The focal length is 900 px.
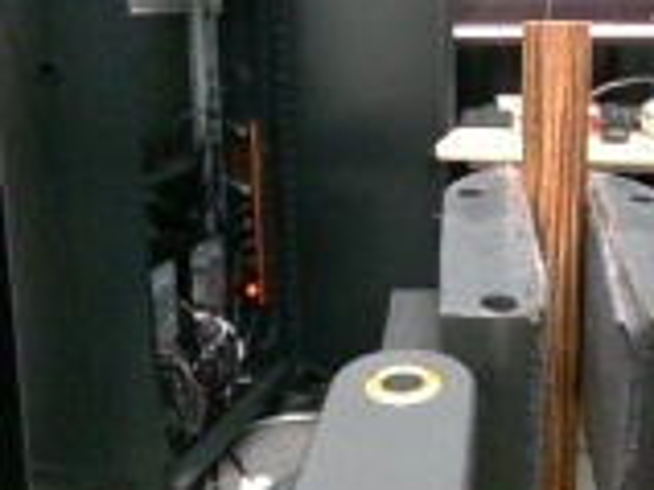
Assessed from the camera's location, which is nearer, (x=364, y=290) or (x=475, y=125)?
(x=475, y=125)

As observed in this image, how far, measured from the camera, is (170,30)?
6.456ft

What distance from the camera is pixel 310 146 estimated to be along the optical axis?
199.4 centimetres

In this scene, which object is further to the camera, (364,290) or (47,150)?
(364,290)

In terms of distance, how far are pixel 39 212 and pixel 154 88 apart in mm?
445

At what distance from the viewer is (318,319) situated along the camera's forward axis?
209.3 centimetres

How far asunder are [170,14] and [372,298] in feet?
2.433

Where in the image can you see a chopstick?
(553, 339)

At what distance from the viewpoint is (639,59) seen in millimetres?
1827

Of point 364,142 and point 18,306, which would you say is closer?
point 18,306

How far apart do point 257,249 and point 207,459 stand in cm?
50.4

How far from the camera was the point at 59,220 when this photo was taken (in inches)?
64.11

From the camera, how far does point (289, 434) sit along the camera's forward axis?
2.054 metres

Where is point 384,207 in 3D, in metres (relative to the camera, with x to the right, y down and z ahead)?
(0.121, -0.074, 1.792)

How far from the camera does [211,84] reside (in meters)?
2.038

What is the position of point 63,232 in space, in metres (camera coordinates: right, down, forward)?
(-0.443, -0.023, 1.633)

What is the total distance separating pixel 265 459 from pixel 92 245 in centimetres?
62.6

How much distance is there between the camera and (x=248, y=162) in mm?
2069
